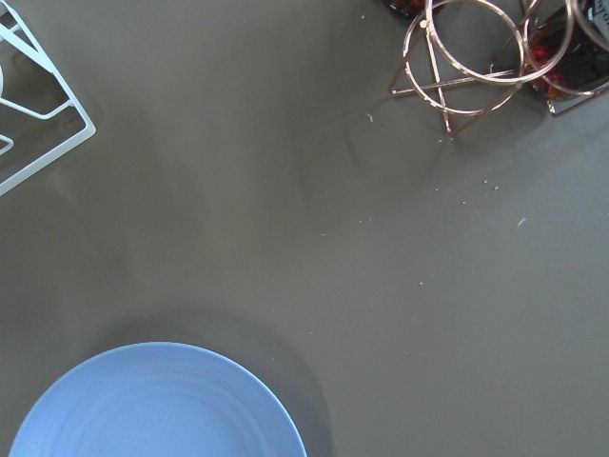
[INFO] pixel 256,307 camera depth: 14.3 in
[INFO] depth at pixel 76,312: 14.2 in
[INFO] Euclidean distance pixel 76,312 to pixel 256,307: 5.8 in
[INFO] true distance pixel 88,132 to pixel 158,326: 6.7 in
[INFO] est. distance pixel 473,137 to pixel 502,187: 1.9 in
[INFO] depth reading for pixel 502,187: 14.6 in
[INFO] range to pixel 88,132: 14.3 in
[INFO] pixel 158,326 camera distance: 14.2 in
